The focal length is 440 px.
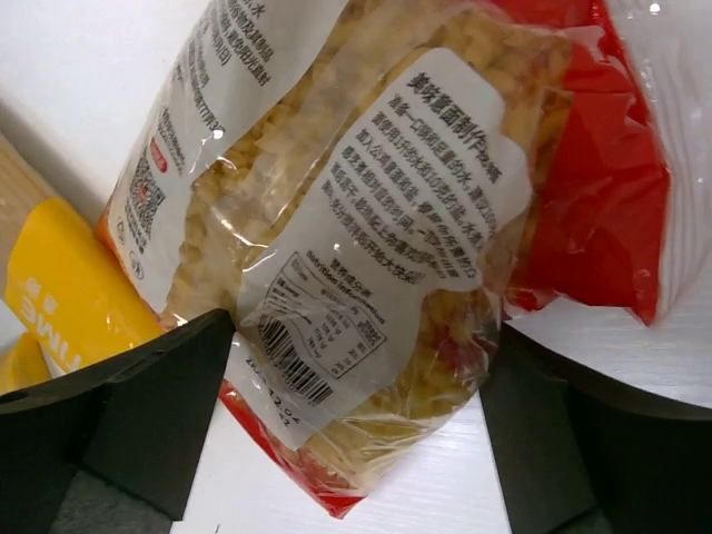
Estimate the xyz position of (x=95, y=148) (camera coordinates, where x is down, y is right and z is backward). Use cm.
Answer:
(-6.0, -14.0, -22.4)

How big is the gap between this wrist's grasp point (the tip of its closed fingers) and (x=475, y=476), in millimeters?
92

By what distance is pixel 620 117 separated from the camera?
0.098m

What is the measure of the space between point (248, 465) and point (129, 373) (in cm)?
16.2

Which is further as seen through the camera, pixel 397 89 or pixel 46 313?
pixel 46 313

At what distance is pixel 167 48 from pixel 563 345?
20.8cm

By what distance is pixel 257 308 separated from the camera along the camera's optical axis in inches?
4.81

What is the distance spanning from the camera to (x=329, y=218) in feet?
0.317

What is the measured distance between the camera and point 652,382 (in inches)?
5.85

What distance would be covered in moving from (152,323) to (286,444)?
0.094 meters

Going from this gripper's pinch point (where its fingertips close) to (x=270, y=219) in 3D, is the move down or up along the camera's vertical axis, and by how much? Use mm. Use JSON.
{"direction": "up", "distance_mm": 30}

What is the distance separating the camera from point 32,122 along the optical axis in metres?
0.238

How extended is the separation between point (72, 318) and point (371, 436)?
0.170 metres

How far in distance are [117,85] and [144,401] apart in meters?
0.181

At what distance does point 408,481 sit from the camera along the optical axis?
7.60 inches

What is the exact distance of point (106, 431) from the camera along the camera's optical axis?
0.079 meters

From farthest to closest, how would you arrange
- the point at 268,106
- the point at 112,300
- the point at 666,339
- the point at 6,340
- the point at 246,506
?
the point at 6,340, the point at 246,506, the point at 112,300, the point at 666,339, the point at 268,106

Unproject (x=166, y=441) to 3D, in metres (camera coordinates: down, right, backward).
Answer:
(0.042, -0.047, -0.102)

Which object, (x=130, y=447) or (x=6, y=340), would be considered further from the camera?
(x=6, y=340)

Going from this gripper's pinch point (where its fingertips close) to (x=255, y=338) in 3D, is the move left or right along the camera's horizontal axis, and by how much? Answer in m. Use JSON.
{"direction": "left", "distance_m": 0.027}

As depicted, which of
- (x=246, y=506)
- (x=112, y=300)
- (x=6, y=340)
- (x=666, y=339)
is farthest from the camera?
(x=6, y=340)

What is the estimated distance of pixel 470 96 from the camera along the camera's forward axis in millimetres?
86

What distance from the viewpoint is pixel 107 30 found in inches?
8.12

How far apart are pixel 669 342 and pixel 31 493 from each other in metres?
0.171

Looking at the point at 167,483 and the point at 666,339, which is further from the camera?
the point at 666,339

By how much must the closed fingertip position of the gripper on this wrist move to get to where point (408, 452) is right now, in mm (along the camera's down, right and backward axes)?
(63, 25, -41)

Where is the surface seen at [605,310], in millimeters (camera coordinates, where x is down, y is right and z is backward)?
(16, 83, -149)
